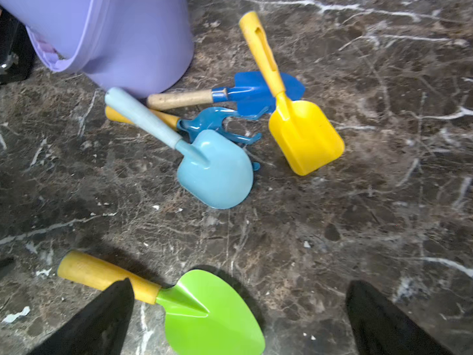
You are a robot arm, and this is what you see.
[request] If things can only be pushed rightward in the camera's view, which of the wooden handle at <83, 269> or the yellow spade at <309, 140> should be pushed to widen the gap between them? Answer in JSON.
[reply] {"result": "the yellow spade"}
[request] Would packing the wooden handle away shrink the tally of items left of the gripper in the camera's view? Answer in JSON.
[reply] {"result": "yes"}
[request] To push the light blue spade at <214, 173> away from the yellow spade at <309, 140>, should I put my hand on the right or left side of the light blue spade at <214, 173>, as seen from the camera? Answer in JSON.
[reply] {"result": "right"}
